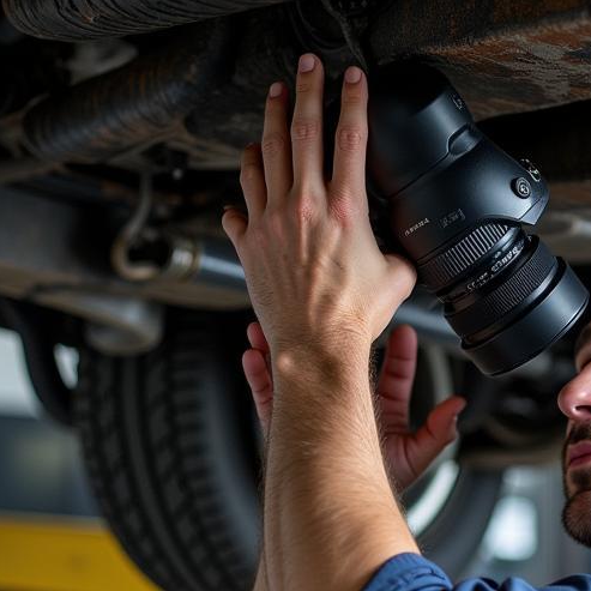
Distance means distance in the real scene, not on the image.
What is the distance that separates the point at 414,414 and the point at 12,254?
76 centimetres

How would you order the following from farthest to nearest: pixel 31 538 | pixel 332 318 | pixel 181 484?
pixel 31 538, pixel 181 484, pixel 332 318

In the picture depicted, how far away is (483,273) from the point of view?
943mm

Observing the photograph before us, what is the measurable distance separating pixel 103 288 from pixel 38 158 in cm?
33

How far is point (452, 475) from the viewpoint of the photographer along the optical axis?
236 centimetres

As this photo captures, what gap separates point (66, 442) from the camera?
693cm

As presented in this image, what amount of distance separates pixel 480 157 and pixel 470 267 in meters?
0.08

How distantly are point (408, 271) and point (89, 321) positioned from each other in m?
0.89

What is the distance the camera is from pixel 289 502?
34.2 inches

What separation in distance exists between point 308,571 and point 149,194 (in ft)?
2.19

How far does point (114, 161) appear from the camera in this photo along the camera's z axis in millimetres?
1288

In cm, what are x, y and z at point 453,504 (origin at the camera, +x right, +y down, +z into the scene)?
(27, 35, 230)

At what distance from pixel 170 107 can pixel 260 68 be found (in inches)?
3.1

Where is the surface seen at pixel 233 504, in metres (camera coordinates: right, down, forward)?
(-0.08, 0.27, 1.80)

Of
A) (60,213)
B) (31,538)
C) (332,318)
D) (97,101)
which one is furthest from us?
(31,538)

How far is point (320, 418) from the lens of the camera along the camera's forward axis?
887 millimetres

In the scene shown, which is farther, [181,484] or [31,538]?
[31,538]

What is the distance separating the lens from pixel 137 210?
1463 millimetres

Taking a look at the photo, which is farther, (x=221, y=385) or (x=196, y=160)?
(x=221, y=385)

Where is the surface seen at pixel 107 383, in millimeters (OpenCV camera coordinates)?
(-254, 119, 1881)

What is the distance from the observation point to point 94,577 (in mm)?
2855

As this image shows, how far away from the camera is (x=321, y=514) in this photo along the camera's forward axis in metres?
0.85

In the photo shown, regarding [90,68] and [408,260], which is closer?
[408,260]
